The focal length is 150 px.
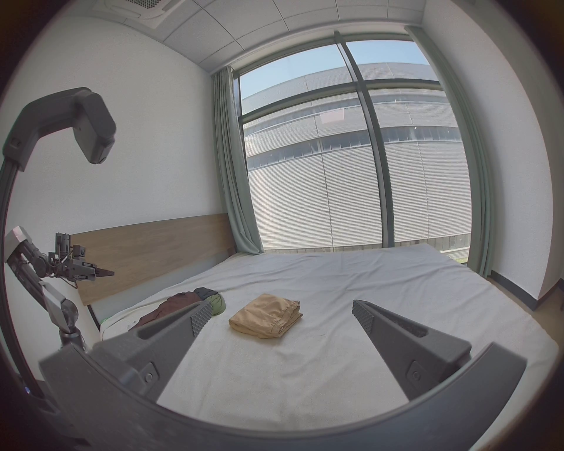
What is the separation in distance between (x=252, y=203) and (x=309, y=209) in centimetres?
60.5

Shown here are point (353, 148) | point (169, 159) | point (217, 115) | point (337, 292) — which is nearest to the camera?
point (337, 292)

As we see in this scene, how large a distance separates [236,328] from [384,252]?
1.16 metres

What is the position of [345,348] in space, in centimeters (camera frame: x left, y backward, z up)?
(-19.2, -36.2, -37.0)

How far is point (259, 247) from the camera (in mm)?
1633

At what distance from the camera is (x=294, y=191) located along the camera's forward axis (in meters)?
1.55

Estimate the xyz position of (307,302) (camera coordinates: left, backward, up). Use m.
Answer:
(-0.123, -0.656, -0.353)

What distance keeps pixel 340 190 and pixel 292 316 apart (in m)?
1.24

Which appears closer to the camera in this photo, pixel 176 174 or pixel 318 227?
pixel 176 174

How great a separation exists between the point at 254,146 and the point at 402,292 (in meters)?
1.88

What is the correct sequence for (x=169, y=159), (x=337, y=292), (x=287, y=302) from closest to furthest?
(x=287, y=302) < (x=337, y=292) < (x=169, y=159)

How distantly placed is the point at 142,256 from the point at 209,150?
1.31 metres

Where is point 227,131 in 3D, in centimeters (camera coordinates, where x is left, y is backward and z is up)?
(61.4, -150.9, 107.3)

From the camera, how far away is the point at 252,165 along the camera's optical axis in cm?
167.7

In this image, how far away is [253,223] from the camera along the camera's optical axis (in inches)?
62.90

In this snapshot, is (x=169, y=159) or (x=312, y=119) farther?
(x=312, y=119)

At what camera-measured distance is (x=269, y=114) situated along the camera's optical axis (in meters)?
1.55

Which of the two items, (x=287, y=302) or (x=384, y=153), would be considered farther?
(x=384, y=153)

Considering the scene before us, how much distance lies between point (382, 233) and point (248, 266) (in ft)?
4.17

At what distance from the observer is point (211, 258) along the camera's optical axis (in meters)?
1.38

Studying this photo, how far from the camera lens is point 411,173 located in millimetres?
1068

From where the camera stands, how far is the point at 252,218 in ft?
5.21

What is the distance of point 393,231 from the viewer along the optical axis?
1177 millimetres
